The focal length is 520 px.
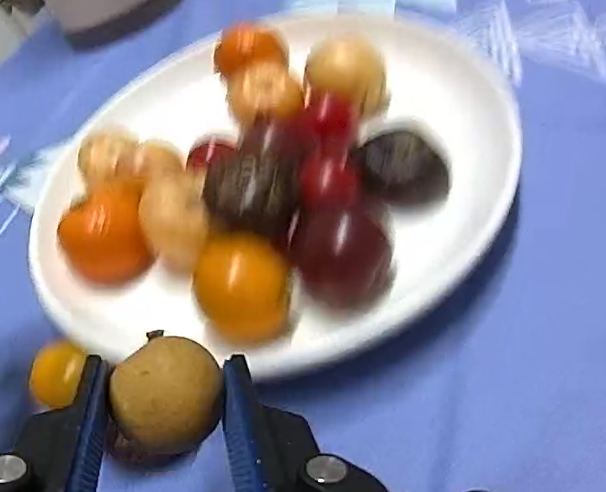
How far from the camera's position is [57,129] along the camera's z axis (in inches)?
16.02

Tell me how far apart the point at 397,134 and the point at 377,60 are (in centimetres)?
6.1

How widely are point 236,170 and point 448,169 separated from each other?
9.5cm

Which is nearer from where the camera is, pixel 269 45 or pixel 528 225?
pixel 528 225

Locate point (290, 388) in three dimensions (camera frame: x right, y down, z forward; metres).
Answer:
(-0.003, 0.056, 0.197)

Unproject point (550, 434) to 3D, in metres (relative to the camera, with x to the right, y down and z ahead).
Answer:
(0.091, 0.063, 0.159)

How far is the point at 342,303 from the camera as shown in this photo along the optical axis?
197mm

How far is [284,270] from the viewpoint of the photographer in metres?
0.196

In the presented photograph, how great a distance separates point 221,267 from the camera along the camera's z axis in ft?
0.619

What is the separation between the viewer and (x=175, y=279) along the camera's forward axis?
0.792ft

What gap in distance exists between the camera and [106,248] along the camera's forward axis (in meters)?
0.228

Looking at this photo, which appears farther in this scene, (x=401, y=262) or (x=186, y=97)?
(x=186, y=97)

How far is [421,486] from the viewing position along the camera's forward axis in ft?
0.524

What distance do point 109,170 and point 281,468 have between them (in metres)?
0.228

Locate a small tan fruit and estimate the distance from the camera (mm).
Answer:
(164, 394), 108 mm

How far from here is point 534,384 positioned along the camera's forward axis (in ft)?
0.566

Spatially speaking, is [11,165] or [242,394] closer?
[242,394]

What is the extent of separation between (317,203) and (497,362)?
9.4 cm

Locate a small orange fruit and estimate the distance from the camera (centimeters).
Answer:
[59, 374], 18.5 centimeters
